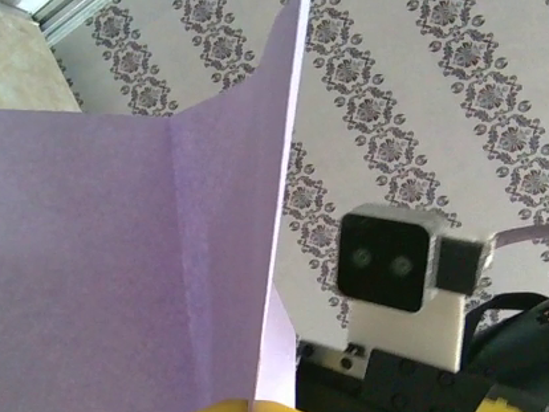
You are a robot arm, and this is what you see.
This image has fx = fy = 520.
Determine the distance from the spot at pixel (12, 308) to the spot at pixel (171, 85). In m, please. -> The distance is about 0.666 meters.
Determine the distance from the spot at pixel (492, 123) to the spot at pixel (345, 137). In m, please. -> The distance is about 0.182 meters.
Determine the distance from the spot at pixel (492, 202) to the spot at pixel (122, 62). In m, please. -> The distance is about 0.556 meters.
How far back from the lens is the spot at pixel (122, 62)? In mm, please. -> Somewhere near 784 millimeters.
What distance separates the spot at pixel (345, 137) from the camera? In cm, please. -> Maybe 71.3 centimeters.
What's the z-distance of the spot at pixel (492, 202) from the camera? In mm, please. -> 674 millimeters.
